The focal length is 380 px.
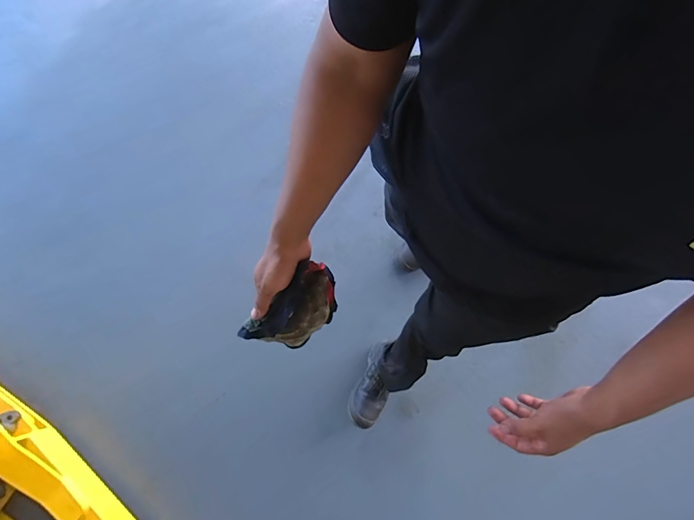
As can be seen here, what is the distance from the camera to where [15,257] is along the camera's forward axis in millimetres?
1451

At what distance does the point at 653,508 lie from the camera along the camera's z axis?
1.319 metres

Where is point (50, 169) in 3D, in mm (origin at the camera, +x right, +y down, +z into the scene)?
(-1150, -352, 1488)

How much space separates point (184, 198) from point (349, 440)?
3.959ft

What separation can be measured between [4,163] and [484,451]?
1996mm

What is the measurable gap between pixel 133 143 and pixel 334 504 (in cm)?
157.1

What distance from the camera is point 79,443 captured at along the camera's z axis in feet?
4.136

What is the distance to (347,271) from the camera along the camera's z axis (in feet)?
4.563

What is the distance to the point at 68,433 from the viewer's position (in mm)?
1278

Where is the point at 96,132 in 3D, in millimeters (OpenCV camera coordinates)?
(-1002, -509, 1537)

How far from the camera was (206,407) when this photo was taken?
4.294 ft

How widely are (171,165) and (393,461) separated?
146.9 centimetres

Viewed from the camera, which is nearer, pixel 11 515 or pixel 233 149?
pixel 11 515

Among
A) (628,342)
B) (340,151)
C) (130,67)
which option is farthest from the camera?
(130,67)

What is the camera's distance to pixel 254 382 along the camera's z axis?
1.328 metres

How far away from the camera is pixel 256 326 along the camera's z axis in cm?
57.7

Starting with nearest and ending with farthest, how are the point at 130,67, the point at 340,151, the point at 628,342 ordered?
the point at 340,151 → the point at 628,342 → the point at 130,67

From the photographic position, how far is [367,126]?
17.27 inches

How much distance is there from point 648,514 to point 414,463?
814 mm

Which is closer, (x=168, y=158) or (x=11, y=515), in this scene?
(x=11, y=515)

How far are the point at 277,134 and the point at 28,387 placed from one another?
133.7 cm

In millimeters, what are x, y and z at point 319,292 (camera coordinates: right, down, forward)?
(-43, 52, 606)

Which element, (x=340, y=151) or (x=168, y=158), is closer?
(x=340, y=151)
